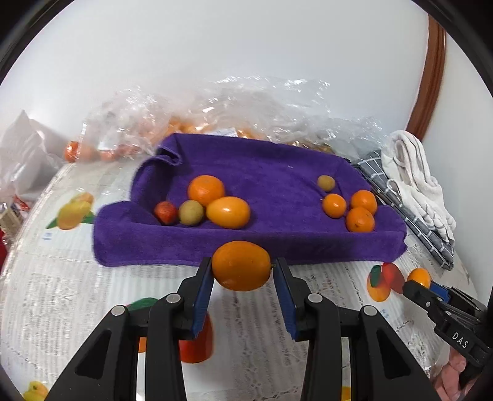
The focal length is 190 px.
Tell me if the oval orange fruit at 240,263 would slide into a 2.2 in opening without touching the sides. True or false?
True
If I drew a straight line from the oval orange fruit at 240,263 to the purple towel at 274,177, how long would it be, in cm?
20.1 cm
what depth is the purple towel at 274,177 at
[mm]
281 mm
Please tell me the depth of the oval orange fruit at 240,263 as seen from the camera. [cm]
10.4 cm
